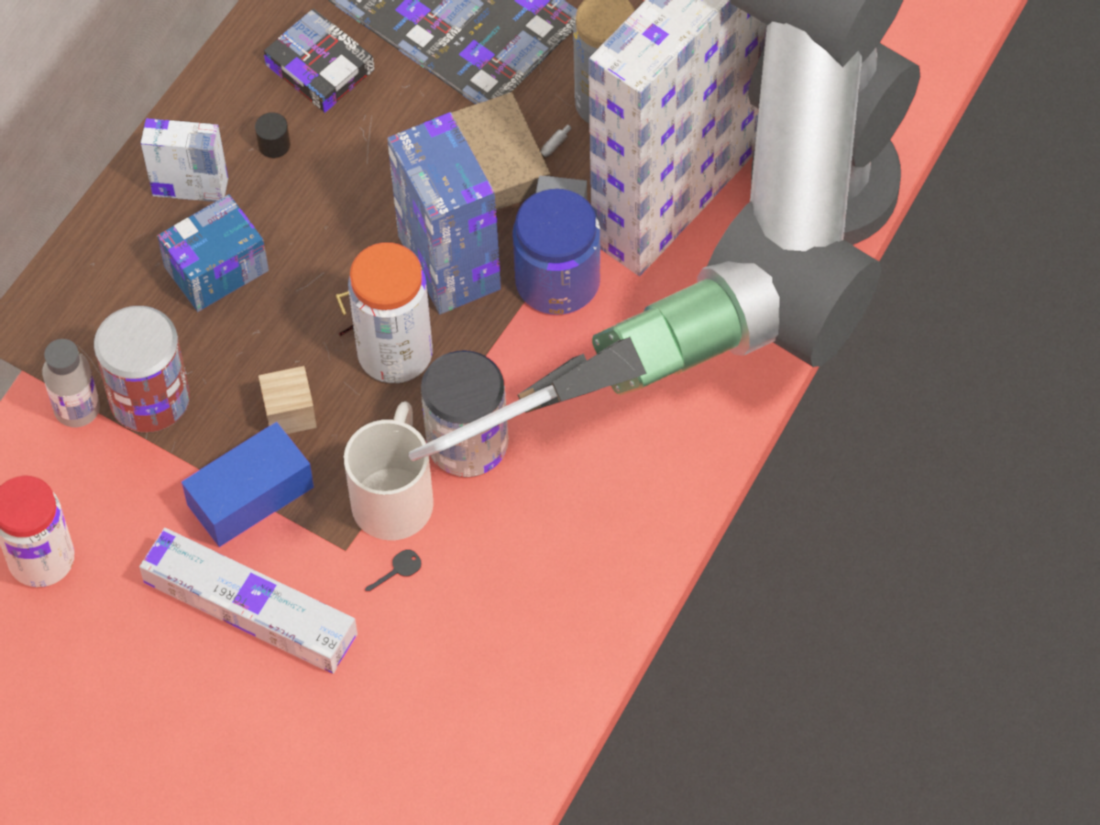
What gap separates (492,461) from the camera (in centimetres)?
315.5

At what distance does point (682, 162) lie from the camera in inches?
125.17

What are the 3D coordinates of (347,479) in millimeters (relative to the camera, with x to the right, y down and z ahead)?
(-178, 59, 3089)

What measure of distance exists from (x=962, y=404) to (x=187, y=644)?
1.454 meters

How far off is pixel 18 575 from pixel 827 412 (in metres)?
1.425

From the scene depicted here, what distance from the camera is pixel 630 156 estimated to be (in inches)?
121.89

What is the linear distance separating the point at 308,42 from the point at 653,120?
1.503 ft

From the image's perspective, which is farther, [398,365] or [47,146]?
[47,146]

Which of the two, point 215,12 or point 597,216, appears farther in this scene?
point 215,12

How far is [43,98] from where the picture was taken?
3.881 m

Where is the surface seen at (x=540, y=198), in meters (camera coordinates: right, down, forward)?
(-0.009, -0.195, 3.184)

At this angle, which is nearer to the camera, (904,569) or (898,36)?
(898,36)

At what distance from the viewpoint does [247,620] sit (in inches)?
120.94

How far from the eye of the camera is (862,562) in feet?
13.691

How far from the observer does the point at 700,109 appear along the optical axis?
313.8 centimetres

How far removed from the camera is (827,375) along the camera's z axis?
4296 mm

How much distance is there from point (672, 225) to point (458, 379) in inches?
11.52

